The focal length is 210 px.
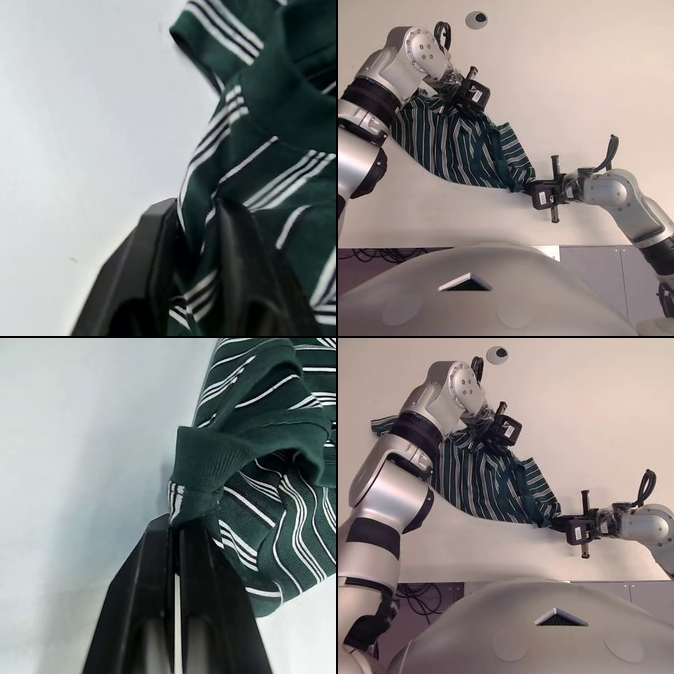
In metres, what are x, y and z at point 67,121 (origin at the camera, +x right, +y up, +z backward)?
(-0.054, 0.025, -0.123)

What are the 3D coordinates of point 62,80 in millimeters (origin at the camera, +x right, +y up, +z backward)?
(-57, 47, -126)

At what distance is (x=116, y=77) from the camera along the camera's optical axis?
12.0cm

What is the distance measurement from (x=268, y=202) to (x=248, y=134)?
0.032 meters

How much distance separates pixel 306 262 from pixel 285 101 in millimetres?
64

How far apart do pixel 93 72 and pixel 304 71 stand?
4.13 inches

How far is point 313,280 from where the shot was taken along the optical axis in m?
0.072

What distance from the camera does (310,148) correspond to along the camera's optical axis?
87 millimetres

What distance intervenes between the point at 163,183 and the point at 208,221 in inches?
1.37

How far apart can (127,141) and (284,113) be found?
7.6cm

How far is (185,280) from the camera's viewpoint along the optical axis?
80 millimetres

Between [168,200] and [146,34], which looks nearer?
[168,200]

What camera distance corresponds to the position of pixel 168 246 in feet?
0.227

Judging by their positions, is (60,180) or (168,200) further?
(60,180)

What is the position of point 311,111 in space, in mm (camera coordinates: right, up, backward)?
(58, 23, -83)

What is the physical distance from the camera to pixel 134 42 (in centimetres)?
11.9

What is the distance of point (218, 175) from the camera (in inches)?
3.65

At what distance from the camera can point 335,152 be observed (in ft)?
0.280

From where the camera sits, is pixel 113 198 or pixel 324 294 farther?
pixel 113 198

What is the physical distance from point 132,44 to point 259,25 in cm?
6.4

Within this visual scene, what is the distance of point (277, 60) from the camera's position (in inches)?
3.30
